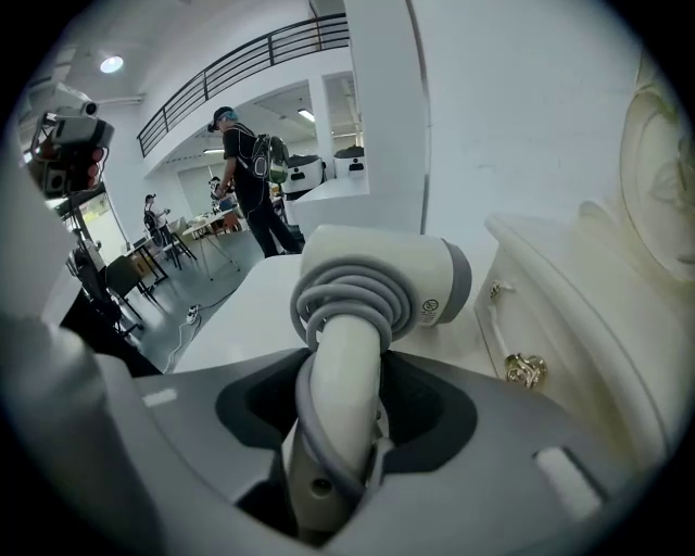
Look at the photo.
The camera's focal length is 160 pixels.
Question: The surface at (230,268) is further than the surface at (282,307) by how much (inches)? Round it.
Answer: 67

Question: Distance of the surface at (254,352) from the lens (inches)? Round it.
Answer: 5

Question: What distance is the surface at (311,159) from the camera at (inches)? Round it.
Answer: 69

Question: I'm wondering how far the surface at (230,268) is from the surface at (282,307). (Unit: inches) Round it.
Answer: 88

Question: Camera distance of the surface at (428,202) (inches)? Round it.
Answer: 27

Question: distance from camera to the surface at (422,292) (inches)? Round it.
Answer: 4

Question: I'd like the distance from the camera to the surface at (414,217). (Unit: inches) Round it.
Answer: 29

